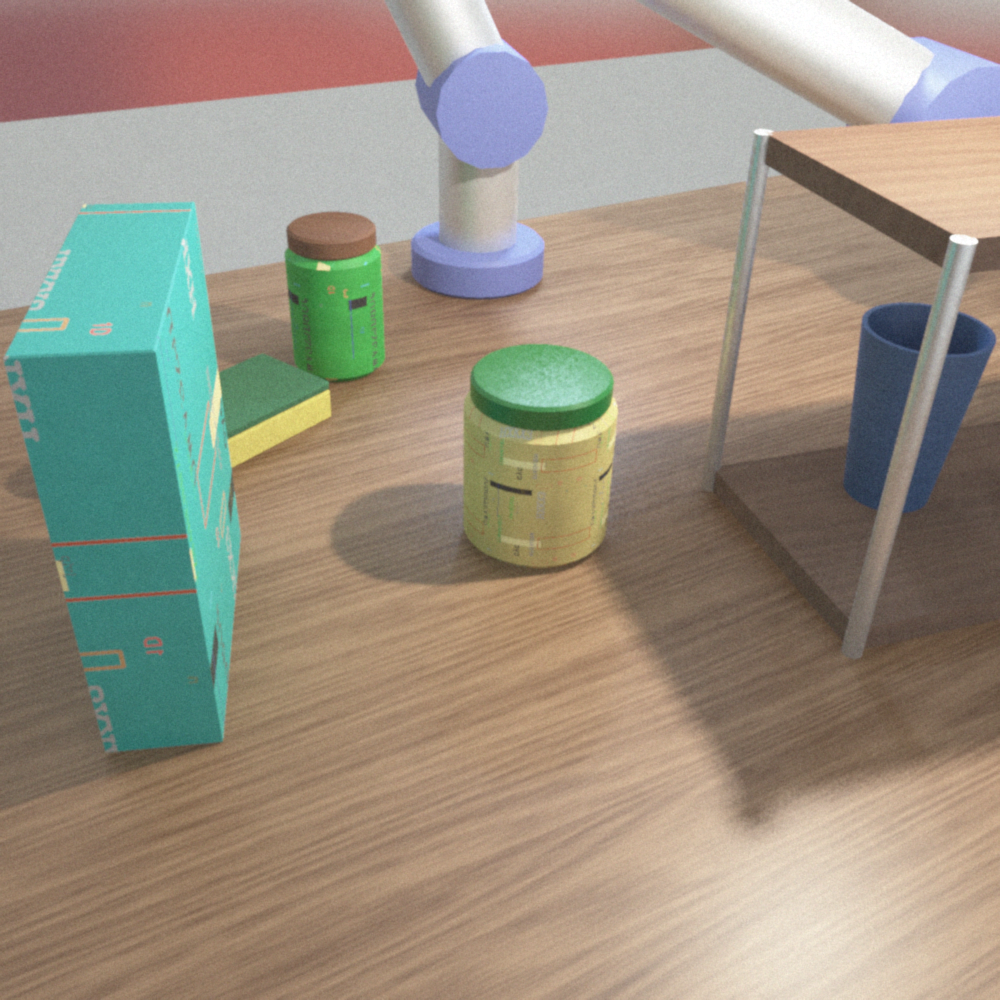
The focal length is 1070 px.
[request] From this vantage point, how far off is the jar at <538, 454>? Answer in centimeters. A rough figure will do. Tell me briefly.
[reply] The camera is 57 cm from the jar at <538, 454>.
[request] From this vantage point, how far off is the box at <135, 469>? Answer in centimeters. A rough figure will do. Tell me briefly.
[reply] The camera is 42 cm from the box at <135, 469>.
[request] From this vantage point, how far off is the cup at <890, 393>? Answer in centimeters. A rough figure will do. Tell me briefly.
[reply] The camera is 61 cm from the cup at <890, 393>.
